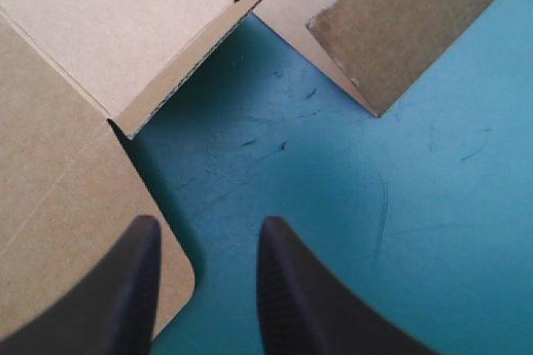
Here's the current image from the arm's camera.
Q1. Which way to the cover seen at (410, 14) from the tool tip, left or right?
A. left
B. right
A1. B

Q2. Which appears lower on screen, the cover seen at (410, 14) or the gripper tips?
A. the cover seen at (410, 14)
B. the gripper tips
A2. B

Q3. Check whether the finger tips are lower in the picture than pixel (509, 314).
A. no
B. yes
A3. A

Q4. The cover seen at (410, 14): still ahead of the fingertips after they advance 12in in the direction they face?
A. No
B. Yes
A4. A

